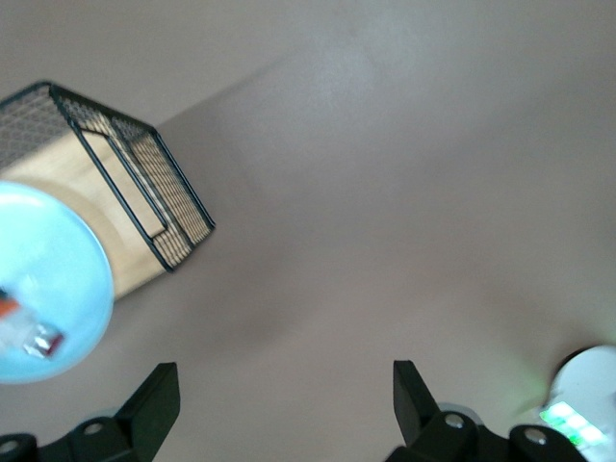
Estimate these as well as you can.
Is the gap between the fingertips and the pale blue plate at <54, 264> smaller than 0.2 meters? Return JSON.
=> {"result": false}
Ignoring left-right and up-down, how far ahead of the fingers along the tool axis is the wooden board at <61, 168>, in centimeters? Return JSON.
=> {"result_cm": 19.1}
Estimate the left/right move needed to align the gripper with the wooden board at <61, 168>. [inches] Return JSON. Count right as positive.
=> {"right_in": -8.5}
